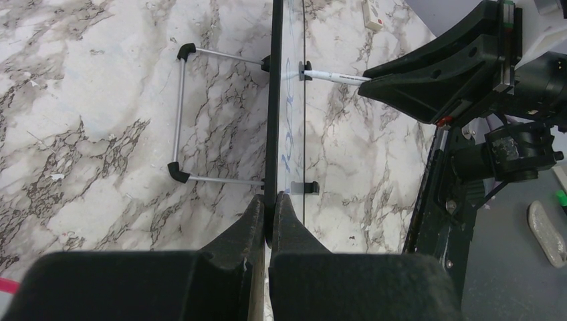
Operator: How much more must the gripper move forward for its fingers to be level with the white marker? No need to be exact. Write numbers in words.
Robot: Seven inches
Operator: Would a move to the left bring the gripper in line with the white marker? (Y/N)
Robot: N
